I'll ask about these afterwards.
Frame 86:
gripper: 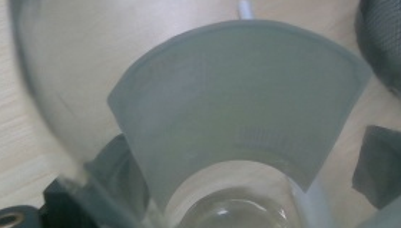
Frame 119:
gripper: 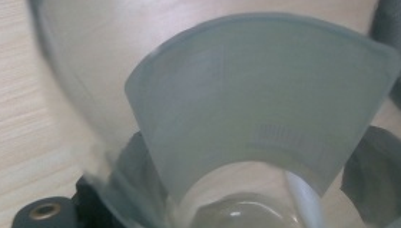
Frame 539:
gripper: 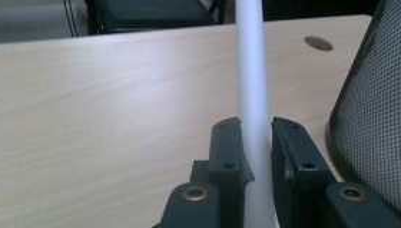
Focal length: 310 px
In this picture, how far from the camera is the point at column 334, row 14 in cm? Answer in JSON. {"result_cm": 157.5}
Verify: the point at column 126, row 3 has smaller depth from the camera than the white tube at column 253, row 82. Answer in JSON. {"result": false}
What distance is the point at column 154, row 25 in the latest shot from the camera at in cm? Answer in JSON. {"result_cm": 102.8}
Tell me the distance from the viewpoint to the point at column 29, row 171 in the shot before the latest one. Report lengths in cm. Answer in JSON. {"result_cm": 16.2}
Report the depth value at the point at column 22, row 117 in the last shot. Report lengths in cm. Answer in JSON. {"result_cm": 28.2}
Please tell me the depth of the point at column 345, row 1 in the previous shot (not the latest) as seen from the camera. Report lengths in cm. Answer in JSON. {"result_cm": 27.4}
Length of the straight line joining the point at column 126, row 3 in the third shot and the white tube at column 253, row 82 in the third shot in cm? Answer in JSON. {"result_cm": 106.4}
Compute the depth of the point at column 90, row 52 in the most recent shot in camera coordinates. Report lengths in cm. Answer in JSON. {"result_cm": 37.7}
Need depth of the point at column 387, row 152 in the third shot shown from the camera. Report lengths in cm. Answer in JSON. {"result_cm": 23.2}
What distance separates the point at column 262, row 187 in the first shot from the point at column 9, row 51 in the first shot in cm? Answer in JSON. {"result_cm": 19.8}
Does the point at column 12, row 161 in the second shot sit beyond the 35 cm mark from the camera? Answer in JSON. {"result": false}
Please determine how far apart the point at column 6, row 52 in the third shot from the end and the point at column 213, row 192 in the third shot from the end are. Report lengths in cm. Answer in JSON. {"result_cm": 17.9}
